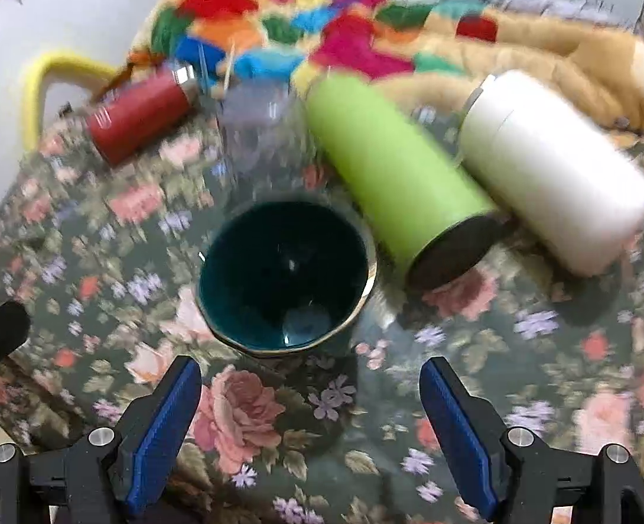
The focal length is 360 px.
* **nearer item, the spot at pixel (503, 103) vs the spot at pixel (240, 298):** spot at pixel (240, 298)
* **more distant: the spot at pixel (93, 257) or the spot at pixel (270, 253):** spot at pixel (93, 257)
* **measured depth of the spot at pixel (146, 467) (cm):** 6
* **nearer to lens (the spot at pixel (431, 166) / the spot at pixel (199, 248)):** spot at pixel (431, 166)
